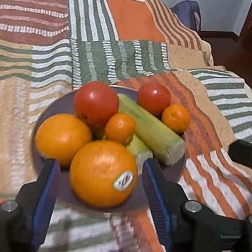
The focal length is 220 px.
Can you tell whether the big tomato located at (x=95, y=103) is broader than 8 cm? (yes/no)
no

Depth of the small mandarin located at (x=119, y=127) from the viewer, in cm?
approximately 22.4 cm

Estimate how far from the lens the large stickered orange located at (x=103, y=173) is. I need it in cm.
approximately 19.1 cm

